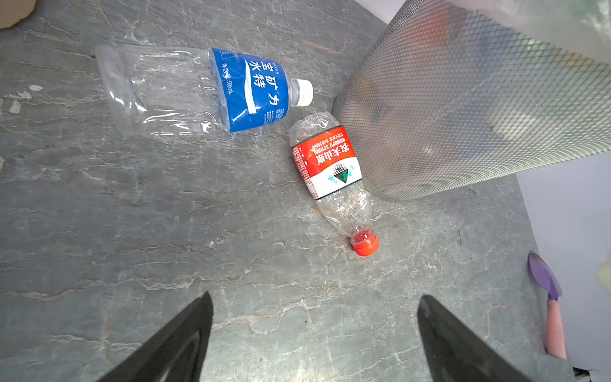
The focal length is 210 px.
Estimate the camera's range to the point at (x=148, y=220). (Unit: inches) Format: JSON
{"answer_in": 7.6}
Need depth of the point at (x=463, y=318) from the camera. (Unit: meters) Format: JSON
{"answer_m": 0.348}
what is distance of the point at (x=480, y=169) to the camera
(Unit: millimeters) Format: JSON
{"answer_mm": 219}
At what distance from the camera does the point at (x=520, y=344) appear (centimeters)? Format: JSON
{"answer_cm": 40.3}
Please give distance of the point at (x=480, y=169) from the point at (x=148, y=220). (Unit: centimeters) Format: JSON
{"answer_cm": 32.3}
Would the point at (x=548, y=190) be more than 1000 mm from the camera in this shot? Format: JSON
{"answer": false}
